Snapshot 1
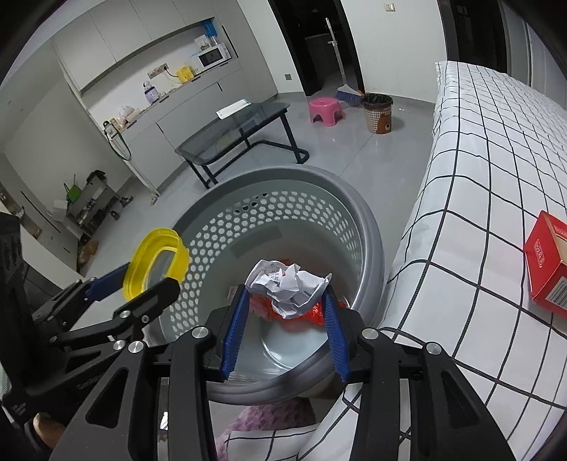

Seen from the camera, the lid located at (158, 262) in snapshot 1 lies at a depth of 177mm.
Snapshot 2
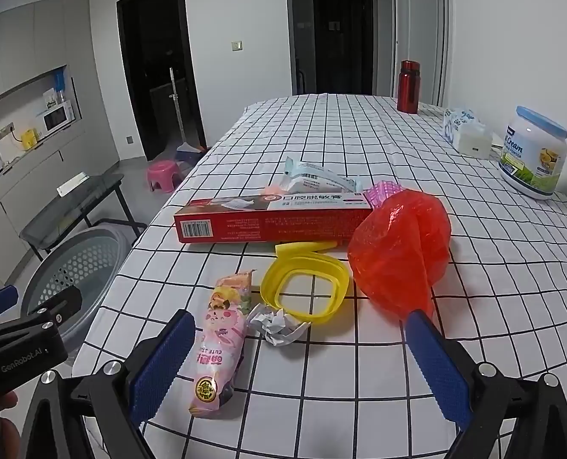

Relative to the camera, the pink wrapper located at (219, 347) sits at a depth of 176mm.
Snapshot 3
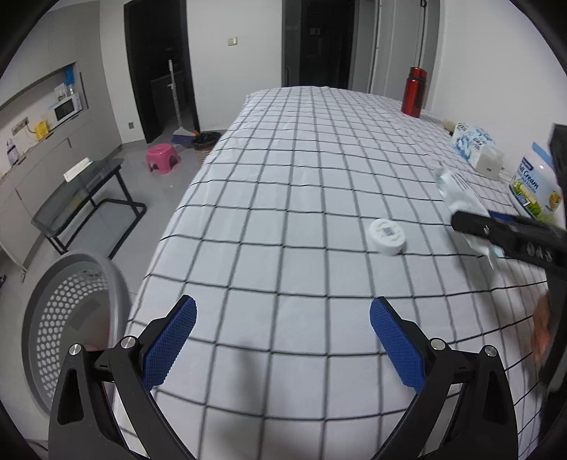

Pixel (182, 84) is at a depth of 1794mm.
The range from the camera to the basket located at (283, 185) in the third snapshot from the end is 274mm.
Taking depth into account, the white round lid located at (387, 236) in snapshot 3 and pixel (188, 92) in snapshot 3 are 2446mm apart.
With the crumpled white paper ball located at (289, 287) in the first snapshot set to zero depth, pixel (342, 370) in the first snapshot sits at -41mm.
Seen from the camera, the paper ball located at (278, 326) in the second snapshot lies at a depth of 177mm.
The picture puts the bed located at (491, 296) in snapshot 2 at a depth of 197mm.
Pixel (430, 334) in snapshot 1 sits 91mm from the camera.
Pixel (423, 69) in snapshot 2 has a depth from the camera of 1584mm.
